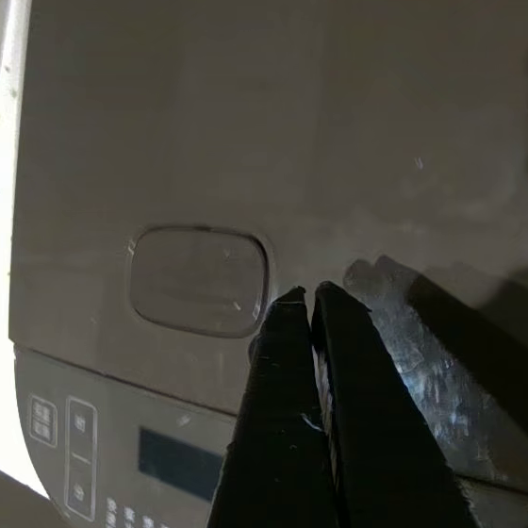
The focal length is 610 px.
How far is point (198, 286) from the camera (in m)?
0.190
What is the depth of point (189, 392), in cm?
19.4
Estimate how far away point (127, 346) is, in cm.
21.4
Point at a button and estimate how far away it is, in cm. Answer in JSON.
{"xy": [199, 281], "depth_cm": 19.0}
